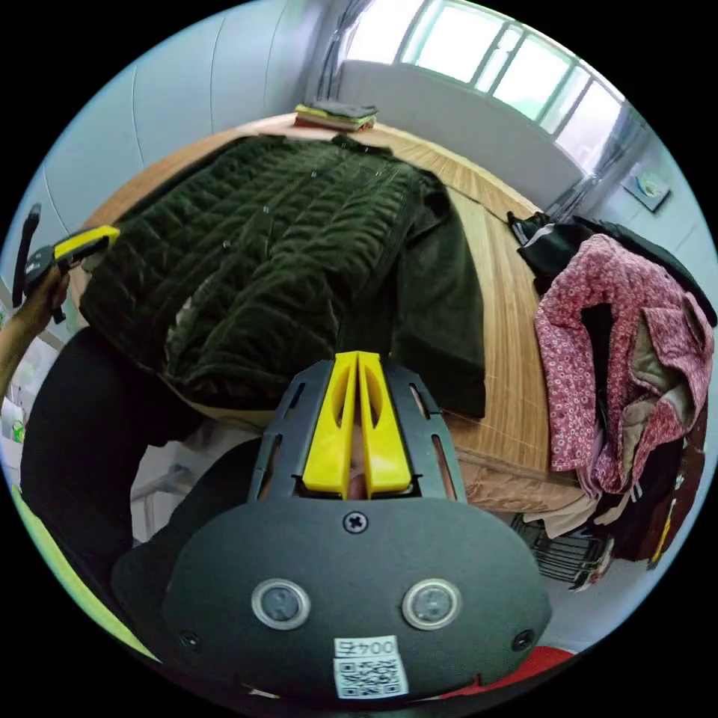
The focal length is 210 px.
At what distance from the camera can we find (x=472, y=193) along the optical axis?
47.2cm

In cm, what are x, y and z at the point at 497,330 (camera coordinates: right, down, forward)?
(20.0, -5.0, 26.6)

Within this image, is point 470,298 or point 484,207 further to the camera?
point 484,207

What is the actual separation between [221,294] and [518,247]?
657 millimetres

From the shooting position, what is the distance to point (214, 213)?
0.20m

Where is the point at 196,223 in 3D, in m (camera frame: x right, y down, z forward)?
(-0.216, -0.185, 0.184)

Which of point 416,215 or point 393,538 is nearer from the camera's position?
point 393,538

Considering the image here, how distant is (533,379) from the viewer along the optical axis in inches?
10.07

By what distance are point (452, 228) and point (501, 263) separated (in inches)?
5.29

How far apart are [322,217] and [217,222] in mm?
140

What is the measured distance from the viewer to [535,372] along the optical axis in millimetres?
264

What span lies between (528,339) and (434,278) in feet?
0.68

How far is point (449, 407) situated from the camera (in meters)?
0.20

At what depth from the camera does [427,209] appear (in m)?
0.30

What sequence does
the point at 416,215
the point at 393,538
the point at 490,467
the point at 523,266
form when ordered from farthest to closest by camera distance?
the point at 523,266, the point at 416,215, the point at 490,467, the point at 393,538

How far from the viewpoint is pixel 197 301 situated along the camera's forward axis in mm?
158

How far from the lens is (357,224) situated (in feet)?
0.70

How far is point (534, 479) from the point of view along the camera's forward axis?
20.4 cm

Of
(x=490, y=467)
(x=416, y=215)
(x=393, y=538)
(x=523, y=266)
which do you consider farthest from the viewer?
(x=523, y=266)

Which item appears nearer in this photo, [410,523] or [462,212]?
[410,523]

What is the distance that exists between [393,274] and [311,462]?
0.710 ft

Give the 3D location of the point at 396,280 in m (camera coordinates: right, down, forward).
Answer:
(0.039, -0.094, 0.221)

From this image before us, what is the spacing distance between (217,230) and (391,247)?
0.22 m
